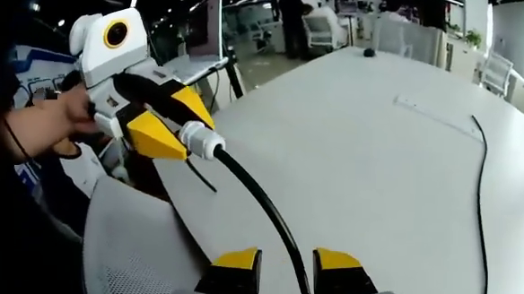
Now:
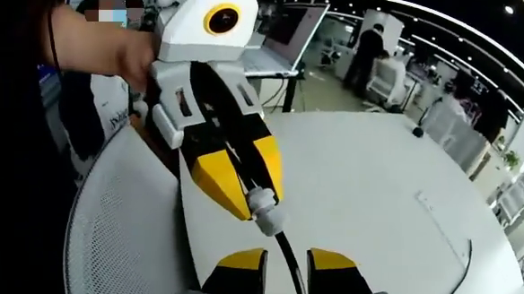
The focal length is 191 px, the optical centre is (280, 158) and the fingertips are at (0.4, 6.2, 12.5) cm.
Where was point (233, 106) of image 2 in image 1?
[150, 83]
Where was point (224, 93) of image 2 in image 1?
[141, 80]
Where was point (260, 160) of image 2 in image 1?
[181, 105]
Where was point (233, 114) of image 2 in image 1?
[152, 91]
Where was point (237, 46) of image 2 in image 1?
[139, 46]
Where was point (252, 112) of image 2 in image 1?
[167, 80]
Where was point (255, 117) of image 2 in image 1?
[170, 82]
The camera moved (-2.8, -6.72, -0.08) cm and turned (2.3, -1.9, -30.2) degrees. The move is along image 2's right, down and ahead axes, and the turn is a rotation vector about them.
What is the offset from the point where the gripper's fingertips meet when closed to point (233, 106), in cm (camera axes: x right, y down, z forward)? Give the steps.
In image 1: (150, 83)
Lens distortion: too large to triangulate
Depth: about 14.3 cm
Right of the camera: about -3.7 cm
Down from the camera: about -4.1 cm
From the fingertips = (right, down, depth) - fingertips = (-3.7, -4.1, 14.3) - (0.4, 6.2, 12.5) = (-4.1, -10.3, 1.8) cm
Is that point where the fingertips would close? no
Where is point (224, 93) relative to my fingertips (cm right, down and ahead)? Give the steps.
In image 1: (141, 80)
Lens distortion: too large to triangulate
Depth: about 14.6 cm
Right of the camera: about -4.6 cm
Down from the camera: about -5.3 cm
From the fingertips = (right, down, depth) - fingertips = (-4.6, -5.3, 14.6) - (0.4, 6.2, 12.5) = (-5.0, -11.5, 2.1) cm
Is that point where the fingertips would close? no
